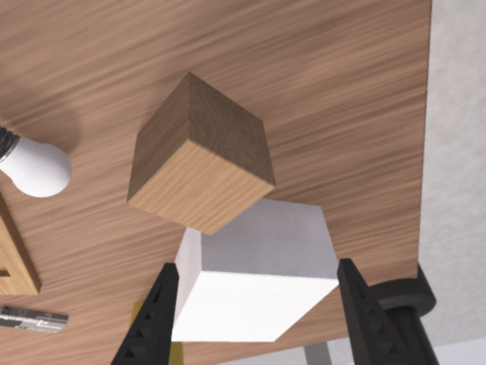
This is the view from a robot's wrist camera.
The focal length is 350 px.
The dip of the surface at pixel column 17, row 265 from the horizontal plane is 0°.
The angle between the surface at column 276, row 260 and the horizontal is 90°.
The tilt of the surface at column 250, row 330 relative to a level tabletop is 0°.
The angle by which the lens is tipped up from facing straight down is 49°.
